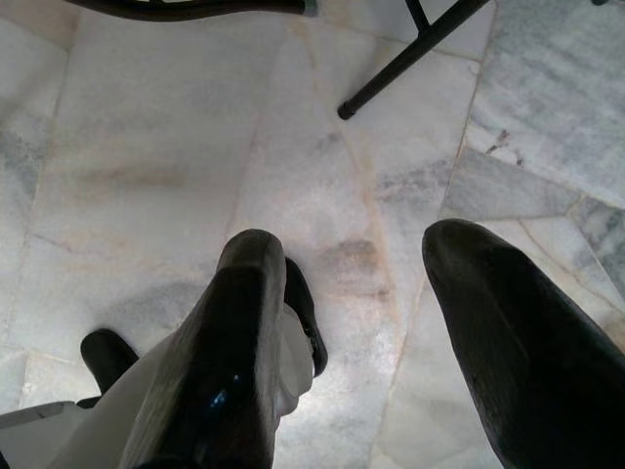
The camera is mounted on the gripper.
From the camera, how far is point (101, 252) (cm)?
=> 64.6 cm
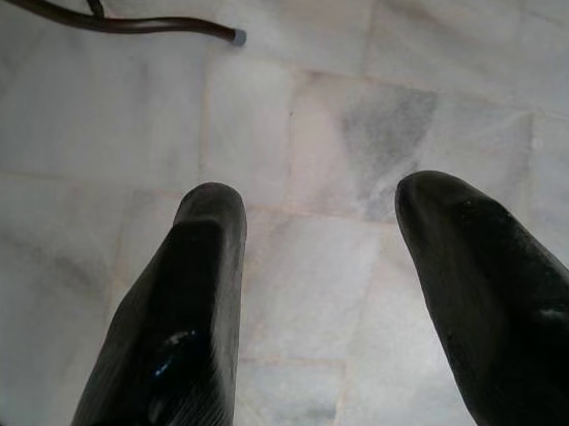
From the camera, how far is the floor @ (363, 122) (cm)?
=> 73.1 cm
